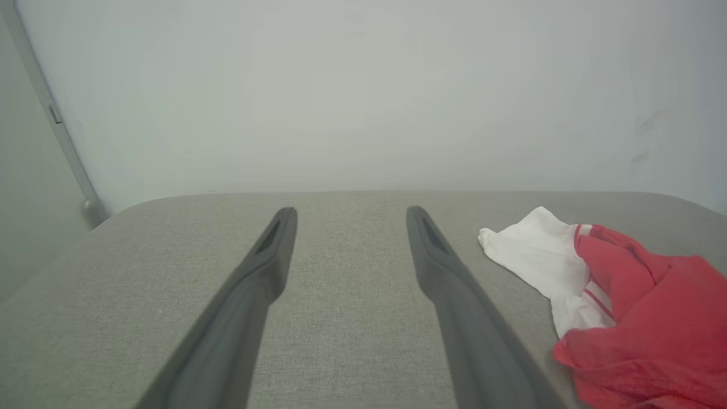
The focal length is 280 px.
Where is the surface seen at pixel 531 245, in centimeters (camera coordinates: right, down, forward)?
(21.8, 6.4, 35.1)

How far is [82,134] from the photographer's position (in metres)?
0.61

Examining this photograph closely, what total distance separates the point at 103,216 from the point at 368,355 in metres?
0.84

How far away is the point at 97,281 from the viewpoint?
0.963 ft

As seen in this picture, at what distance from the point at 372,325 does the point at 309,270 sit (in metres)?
0.10

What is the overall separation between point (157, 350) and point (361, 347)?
0.17 meters

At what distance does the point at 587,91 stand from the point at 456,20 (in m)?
0.35

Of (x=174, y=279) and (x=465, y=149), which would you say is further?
(x=465, y=149)

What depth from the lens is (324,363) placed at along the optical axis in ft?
0.72

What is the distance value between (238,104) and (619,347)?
680 mm

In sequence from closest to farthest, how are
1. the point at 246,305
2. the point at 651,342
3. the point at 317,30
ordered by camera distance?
the point at 246,305
the point at 651,342
the point at 317,30

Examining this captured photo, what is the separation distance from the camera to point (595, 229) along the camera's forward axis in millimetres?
302

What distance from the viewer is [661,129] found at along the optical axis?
65.8 centimetres

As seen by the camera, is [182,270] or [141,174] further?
[141,174]

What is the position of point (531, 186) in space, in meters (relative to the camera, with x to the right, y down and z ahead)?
(0.445, -0.026, 0.718)

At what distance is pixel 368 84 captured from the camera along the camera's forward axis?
58.8 centimetres

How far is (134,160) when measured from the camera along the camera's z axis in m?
0.65

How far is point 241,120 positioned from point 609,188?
37.76 inches

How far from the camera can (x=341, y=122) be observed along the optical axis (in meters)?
0.62

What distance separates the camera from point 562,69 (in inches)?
23.13

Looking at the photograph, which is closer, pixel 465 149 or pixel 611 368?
pixel 611 368

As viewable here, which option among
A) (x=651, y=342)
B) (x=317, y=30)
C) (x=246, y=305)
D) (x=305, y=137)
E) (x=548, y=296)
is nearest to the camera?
(x=246, y=305)

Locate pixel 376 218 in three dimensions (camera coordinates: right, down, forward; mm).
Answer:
(23, 33, 402)
